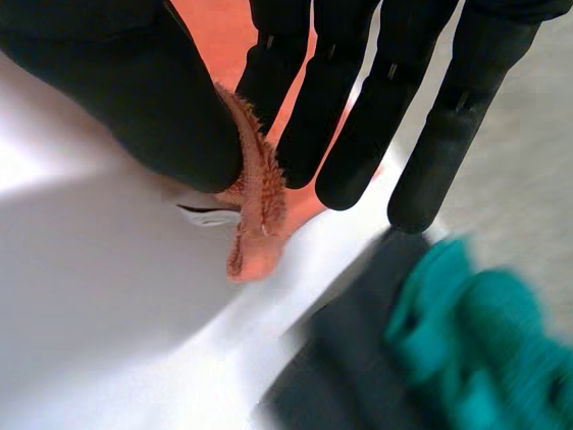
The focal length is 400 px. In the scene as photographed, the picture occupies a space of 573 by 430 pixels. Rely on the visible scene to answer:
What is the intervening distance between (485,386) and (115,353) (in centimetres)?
15.7

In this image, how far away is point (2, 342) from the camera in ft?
0.431

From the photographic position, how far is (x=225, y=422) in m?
0.179

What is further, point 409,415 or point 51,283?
point 409,415

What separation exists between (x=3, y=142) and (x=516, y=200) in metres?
0.561

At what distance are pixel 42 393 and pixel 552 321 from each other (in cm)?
62.2

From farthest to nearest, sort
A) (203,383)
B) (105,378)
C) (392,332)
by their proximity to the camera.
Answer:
(392,332) → (203,383) → (105,378)

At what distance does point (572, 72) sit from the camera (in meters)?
0.467

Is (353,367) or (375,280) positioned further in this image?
(375,280)

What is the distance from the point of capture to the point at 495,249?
56.2 cm

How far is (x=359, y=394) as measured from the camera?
0.645 ft

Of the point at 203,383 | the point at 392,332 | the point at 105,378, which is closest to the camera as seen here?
the point at 105,378

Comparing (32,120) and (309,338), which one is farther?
(309,338)

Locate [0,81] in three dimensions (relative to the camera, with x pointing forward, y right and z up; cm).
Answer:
(17.1, -12.2, 5.7)

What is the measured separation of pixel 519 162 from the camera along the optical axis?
51.8 cm

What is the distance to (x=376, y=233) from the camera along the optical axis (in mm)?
398

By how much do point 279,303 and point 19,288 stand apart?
0.138 meters

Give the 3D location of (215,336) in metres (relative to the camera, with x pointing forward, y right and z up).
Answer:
(0.196, -0.035, -0.059)

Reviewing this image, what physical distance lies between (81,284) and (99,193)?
4.5cm

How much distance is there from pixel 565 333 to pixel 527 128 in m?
0.289

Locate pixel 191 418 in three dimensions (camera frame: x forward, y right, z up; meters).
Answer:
(0.167, -0.040, -0.086)

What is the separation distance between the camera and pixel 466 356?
0.665 feet

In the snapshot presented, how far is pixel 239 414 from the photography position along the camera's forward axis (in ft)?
0.609
